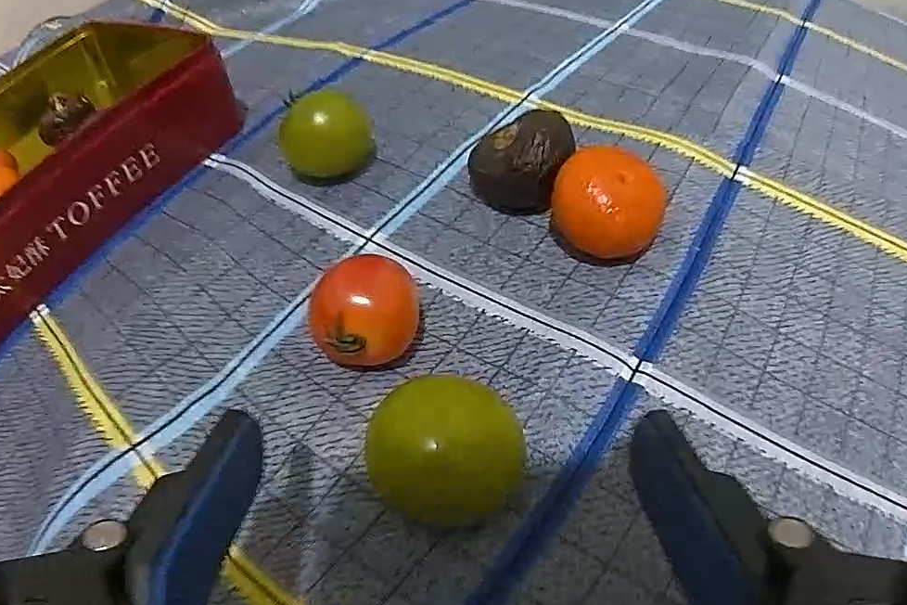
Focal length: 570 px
To land on the green tomato at (446, 449), should the brown fruit at (518, 160) move up or down on screen?
down
which way does the red tomato at (364, 302) need to move to get to the orange fruit at (606, 194)? left or right?
right
For the green tomato at (446, 449) to reach the brown fruit at (518, 160), which depth direction relative to the camera is needed: farther or closer?
farther
compared to the green tomato at (446, 449), is the orange fruit at (606, 194) closer to or farther from the camera?
farther
Assuming the brown fruit at (518, 160) stays put, should the red tomato at (364, 302) be carried down or up in the picture to reach it?
up
The red tomato at (364, 302) doesn't move. Which way, right or left, does the brown fruit at (518, 160) need to travel in the image to reach it?
left
